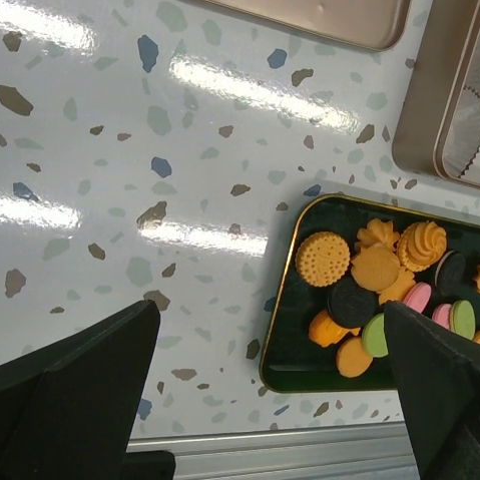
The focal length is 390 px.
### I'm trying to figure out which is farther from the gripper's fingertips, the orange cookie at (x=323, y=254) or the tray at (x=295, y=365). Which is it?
the tray

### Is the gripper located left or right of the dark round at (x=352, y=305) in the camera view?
left

